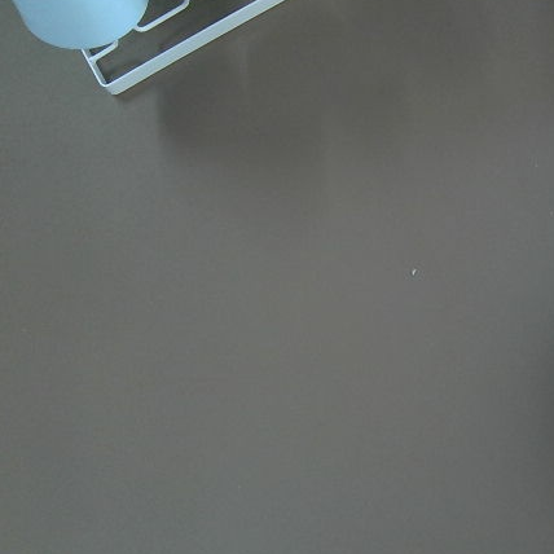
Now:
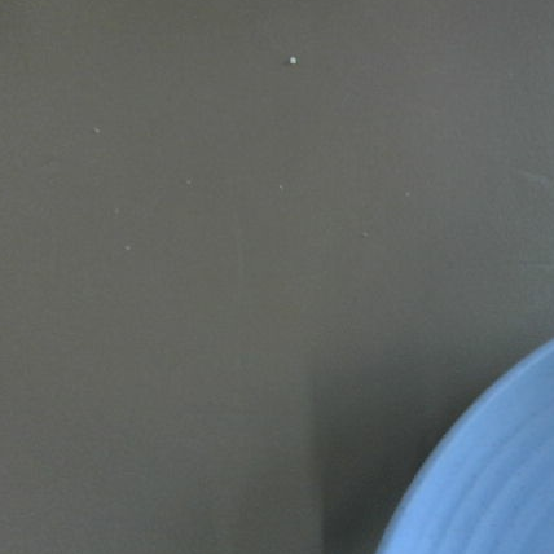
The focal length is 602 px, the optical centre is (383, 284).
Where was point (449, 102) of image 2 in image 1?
out of view
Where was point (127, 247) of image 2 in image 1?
[550, 212]
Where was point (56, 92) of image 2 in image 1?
[518, 151]
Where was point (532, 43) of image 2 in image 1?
out of view
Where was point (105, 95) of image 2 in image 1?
[538, 151]
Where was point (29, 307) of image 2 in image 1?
[513, 236]
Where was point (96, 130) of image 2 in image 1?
[535, 165]
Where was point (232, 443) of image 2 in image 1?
out of view
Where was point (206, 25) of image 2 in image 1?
out of view
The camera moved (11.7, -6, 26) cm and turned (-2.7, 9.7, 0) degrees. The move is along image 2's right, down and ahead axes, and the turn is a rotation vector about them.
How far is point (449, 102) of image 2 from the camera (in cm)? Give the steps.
Same point in image 1: out of view, so can't triangulate
Depth by eye ≈ 18.6 cm
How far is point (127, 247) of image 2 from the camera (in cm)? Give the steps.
Same point in image 1: (550, 212)
Lens distortion: small
Without the rotation = (550, 212) rotated by (2.7, -9.7, 0) degrees = (445, 186)
Parallax in x = 445 - 127 = 318 px
Pixels from centre = 445 - 383 = 62 px
Depth = (focal length × move right - pixels from centre × move ahead) / parallax = (602 × 11.7 - 62 × 26) / 318 = (7043.4 - 1612) / 318 = 5431.4 / 318 = 17.1 cm
